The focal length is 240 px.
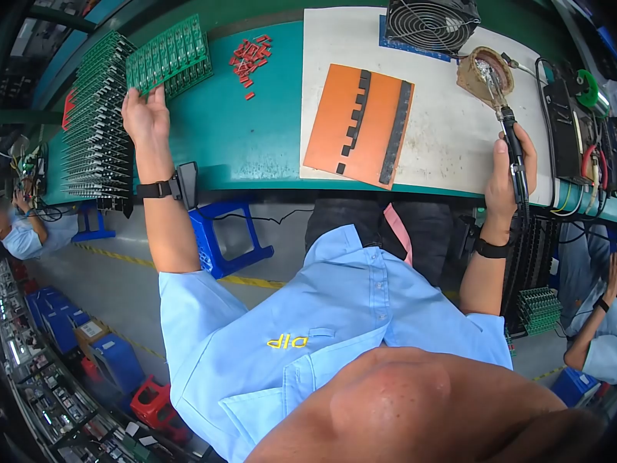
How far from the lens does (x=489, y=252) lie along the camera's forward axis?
11.72 inches

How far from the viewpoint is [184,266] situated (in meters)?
0.35

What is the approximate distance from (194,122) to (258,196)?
30.17 inches

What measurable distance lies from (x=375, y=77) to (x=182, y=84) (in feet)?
1.15

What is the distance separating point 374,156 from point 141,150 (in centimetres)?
34.6

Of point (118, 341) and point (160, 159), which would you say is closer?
point (160, 159)

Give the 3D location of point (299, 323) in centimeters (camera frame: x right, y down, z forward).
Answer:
(-1.0, 11.8, 28.9)

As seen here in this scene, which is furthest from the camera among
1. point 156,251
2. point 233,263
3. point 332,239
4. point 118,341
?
point 118,341

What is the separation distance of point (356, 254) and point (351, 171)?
21.3 cm

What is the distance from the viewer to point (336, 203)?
1.802 feet

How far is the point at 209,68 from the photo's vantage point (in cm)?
32.9

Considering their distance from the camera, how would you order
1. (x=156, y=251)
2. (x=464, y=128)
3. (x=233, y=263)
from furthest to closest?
(x=233, y=263) > (x=156, y=251) > (x=464, y=128)

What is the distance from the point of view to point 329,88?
0.31 m

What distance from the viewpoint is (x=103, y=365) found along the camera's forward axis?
4.154 feet

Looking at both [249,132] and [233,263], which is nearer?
[249,132]

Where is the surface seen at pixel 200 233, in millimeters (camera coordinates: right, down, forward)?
(-369, 9, 758)

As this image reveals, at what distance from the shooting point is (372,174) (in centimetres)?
31.9

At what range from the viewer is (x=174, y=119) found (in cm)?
37.3

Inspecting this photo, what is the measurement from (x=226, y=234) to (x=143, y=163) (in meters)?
1.05

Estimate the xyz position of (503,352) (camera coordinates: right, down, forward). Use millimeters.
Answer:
(292, 181, 226)

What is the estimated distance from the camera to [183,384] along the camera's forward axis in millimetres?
187

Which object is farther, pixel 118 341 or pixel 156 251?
pixel 118 341

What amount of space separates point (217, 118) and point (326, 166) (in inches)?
8.32
